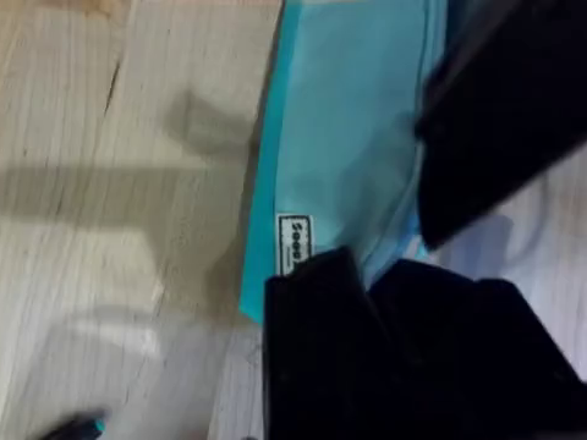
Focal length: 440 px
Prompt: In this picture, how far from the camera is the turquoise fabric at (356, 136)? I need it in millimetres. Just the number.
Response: 201

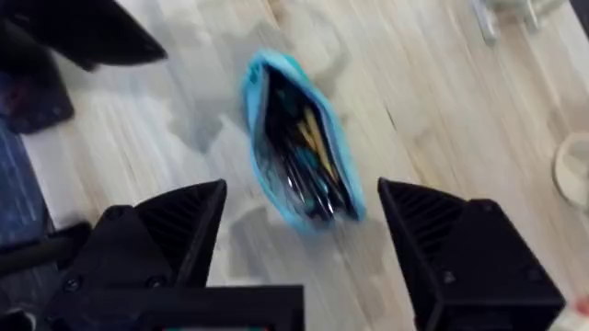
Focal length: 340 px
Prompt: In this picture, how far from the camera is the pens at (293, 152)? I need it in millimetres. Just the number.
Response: 402

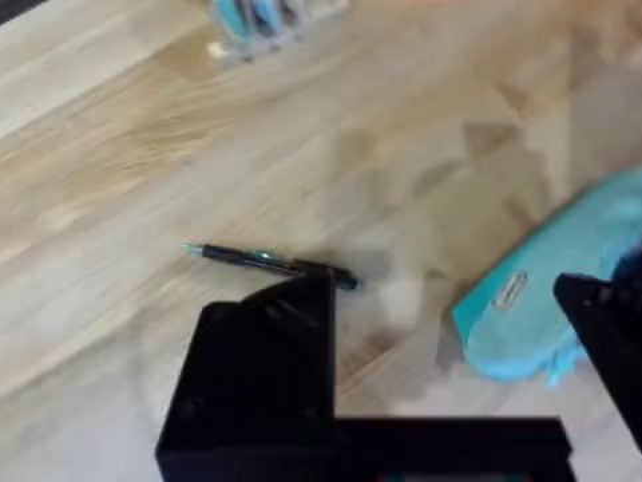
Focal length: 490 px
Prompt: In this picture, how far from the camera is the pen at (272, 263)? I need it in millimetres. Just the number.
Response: 398

